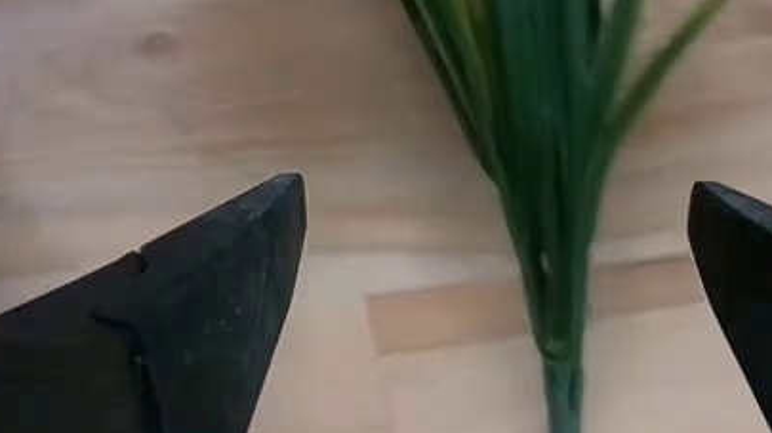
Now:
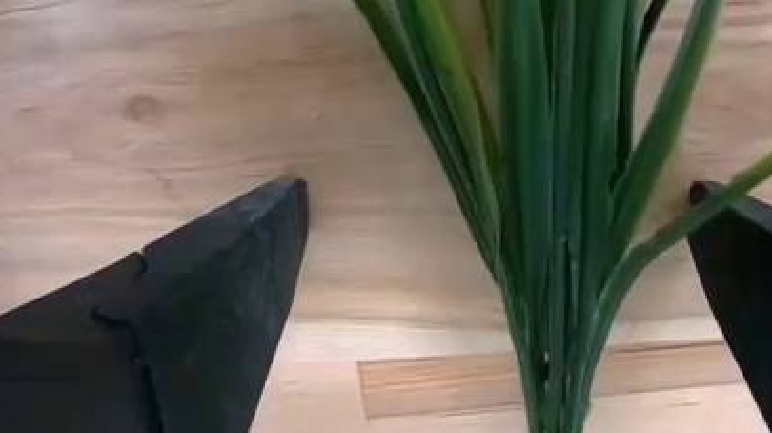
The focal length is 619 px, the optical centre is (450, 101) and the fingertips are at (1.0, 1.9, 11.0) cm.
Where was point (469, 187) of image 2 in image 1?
[464, 96]
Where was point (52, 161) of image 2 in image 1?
[72, 103]
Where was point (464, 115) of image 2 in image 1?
[456, 21]
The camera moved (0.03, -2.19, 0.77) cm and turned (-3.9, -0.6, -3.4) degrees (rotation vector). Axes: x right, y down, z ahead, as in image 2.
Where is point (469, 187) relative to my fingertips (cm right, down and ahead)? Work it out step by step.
Same point in image 1: (464, 96)
Lens distortion: small
Without the rotation = (464, 96) rotated by (3.9, 0.6, 3.4) degrees = (472, 55)
Disparity in y = 55 - 187 = -132 px
Pixels from centre = 55 - 101 = -46 px
Depth = (focal length * move down - pixels from centre * move ahead) / disparity = (619 * (-2.19) - (-46) * 0.77) / (-132) = (-1355.61 - (-35.42)) / (-132) = -1320.19 / (-132) = 10.0 cm
Right of the camera = (x - centre x) * depth / focal length = (469 - 450) * 10.0 / 619 = 0.3 cm
Down from the camera = (y - centre y) * depth / focal length = (187 - 101) * 10.0 / 619 = 1.4 cm
From the fingertips = (right, down, depth) - fingertips = (0.3, 1.4, 10.0) - (1.0, 1.9, 11.0) = (-0.7, -0.5, -1.0) cm
If I closed now, would that point be between the fingertips? yes
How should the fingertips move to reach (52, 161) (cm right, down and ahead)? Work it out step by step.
Same point in image 1: (72, 103)
Lens distortion: small
Without the rotation = (72, 103) rotated by (3.9, 0.6, 3.4) degrees = (81, 39)
Disparity in y = 39 - 161 = -122 px
Pixels from centre = 39 - 101 = -62 px
Depth = (focal length * move down - pixels from centre * move ahead) / disparity = (619 * (-2.19) - (-62) * 0.77) / (-122) = (-1355.61 - (-47.74)) / (-122) = -1307.87 / (-122) = 10.7 cm
Right of the camera = (x - centre x) * depth / focal length = (52 - 450) * 10.7 / 619 = -6.9 cm
Down from the camera = (y - centre y) * depth / focal length = (161 - 101) * 10.7 / 619 = 1.0 cm
From the fingertips = (right, down, depth) - fingertips = (-6.9, 1.0, 10.7) - (1.0, 1.9, 11.0) = (-7.9, -0.9, -0.3) cm
If I closed now, would that point be between the fingertips? no
